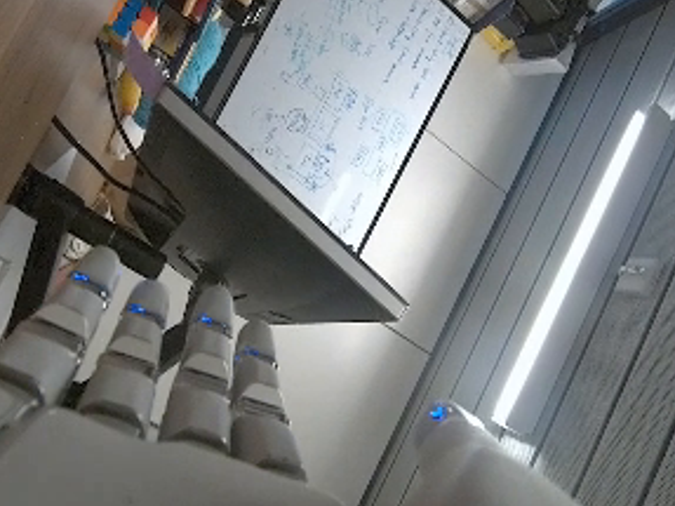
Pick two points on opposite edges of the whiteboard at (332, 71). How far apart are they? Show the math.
Physical size ~ 73.1 cm
Edges: (262, 34), (423, 120)
Apparent size = sqrt((423 - 262)**2 + (120 - 34)**2) = 183 px
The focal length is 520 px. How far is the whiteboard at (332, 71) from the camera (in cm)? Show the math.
Distance = focal length * physical size / apparent size = 520 * 73.1 / 183 = 207.7 cm
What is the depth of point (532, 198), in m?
2.384
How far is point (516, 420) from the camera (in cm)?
185.0
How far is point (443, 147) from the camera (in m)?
2.446
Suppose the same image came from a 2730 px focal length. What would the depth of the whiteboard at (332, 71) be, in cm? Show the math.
Distance = focal length * physical size / apparent size = 2730 * 73.1 / 183 = 1090.5 cm
